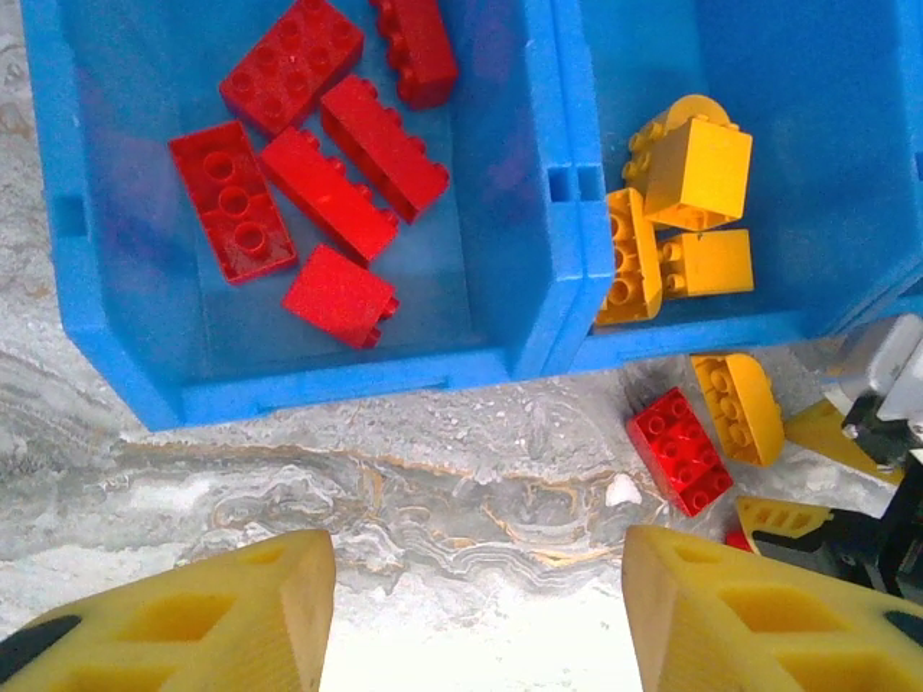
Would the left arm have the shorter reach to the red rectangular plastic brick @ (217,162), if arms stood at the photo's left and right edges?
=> yes
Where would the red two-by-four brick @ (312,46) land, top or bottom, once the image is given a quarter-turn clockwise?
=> top
